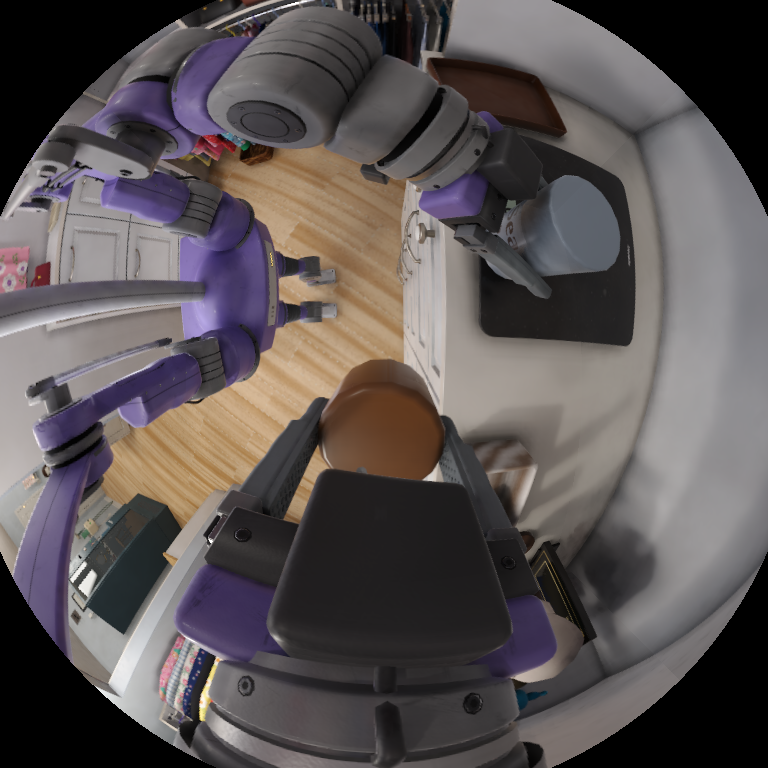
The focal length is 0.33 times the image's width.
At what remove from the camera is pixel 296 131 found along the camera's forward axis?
69 millimetres

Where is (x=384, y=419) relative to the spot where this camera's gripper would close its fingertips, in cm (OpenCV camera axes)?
(0.1, -0.5, -4.3)

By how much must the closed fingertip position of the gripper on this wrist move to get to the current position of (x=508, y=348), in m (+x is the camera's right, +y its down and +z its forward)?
(0.167, -0.070, 0.139)

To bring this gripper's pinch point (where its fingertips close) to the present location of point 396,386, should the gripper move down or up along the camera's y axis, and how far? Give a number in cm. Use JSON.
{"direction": "up", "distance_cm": 2.2}

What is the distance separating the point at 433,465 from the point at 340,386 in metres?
0.070

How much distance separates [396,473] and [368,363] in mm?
72

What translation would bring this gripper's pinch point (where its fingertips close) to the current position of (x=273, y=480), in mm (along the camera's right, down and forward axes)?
(-39, 12, -86)

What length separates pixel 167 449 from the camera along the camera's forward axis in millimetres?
1806

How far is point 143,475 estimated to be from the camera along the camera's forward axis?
1984mm

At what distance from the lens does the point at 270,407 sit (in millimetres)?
1617

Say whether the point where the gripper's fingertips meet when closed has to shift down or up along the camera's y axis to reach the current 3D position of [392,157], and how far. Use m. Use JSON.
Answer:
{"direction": "up", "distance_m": 0.141}

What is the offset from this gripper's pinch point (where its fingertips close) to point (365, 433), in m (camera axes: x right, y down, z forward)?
(-0.008, 0.003, -0.040)

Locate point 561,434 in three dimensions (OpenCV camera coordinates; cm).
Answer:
(29.9, 8.5, 34.6)

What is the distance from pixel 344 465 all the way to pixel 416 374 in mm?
74

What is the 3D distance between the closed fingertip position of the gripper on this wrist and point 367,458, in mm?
40

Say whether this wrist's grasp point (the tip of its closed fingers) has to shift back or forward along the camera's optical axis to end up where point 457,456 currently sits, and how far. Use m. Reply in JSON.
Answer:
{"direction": "back", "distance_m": 0.049}

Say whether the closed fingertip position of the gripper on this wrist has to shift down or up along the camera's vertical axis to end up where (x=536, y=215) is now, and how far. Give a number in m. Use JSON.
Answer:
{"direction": "up", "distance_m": 0.134}

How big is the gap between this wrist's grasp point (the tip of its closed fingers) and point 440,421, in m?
0.050

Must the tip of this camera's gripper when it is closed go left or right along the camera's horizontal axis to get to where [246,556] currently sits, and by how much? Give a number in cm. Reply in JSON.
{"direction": "left", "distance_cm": 3.0}

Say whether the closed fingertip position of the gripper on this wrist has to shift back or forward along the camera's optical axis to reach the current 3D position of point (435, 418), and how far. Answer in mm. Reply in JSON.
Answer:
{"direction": "back", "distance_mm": 42}
